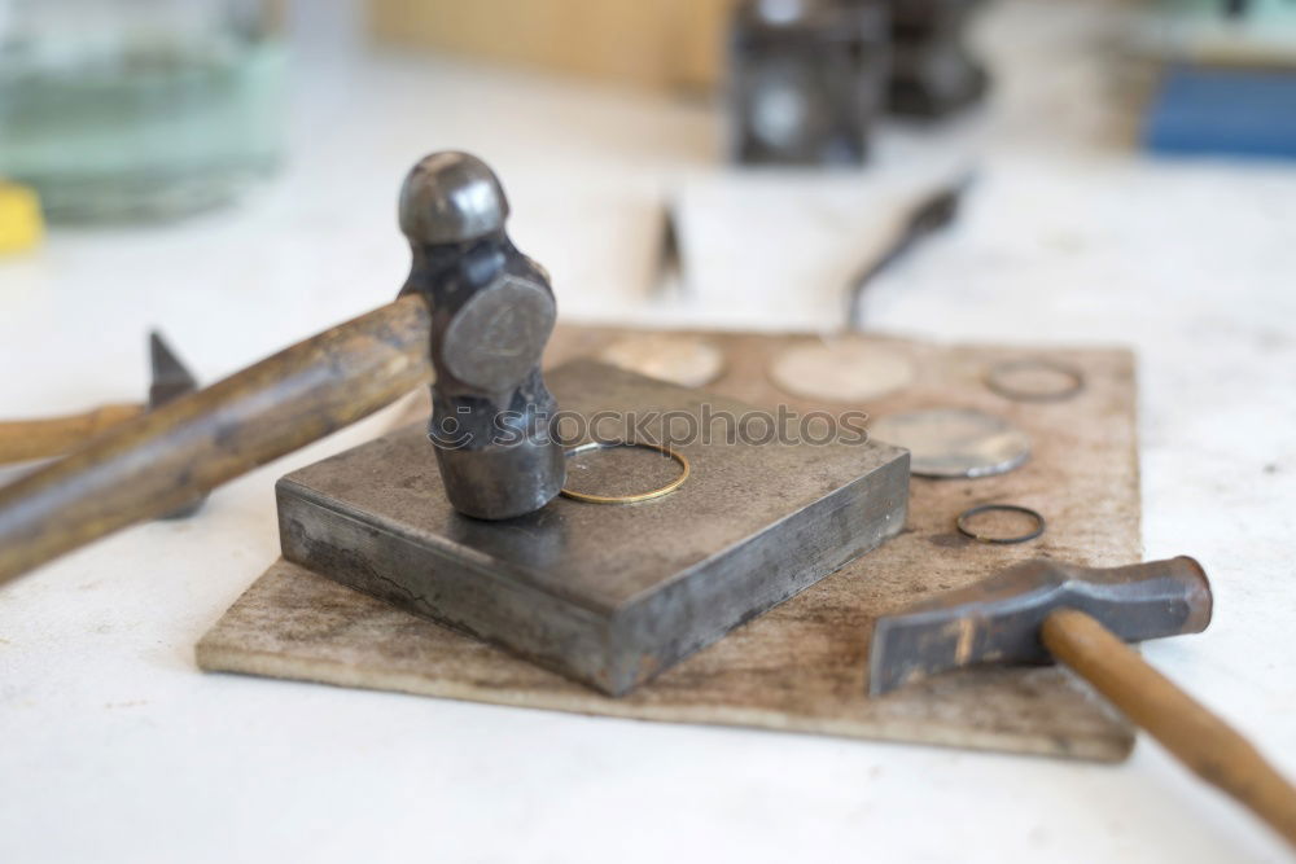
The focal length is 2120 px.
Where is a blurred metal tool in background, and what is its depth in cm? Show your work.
Position in the image: (906, 241)
Opposite edges: (846, 328), (970, 174)
Size in pixels = √((970 − 846)² + (328 − 174)²) = 198 px
Physical size ≈ 6.8 cm
Distance from the camera = focal length × physical size / size in pixels = 2120 × 6.8 / 198 = 72.8 cm
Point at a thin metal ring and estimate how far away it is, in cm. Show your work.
Position in the image: (636, 495)
Opposite edges: (563, 487), (691, 469)
Size in pixels = √((691 − 563)² + (487 − 469)²) = 129 px
Physical size ≈ 2.9 cm
Distance from the camera = focal length × physical size / size in pixels = 2120 × 2.9 / 129 = 47.7 cm
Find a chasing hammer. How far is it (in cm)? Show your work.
Position in the image: (481, 340)
Opposite edges: (447, 153), (512, 516)
Size in pixels = √((512 − 447)² + (516 − 153)²) = 369 px
Physical size ≈ 7.6 cm
Distance from the camera = focal length × physical size / size in pixels = 2120 × 7.6 / 369 = 43.7 cm
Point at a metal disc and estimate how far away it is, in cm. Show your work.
Position in the image: (955, 442)
Opposite edges: (868, 430), (1029, 451)
Size in pixels = √((1029 − 868)² + (451 − 430)²) = 162 px
Physical size ≈ 4.1 cm
Distance from the camera = focal length × physical size / size in pixels = 2120 × 4.1 / 162 = 53.7 cm
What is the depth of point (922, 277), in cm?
70.6
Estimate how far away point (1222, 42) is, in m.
0.891
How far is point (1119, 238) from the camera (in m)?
0.742
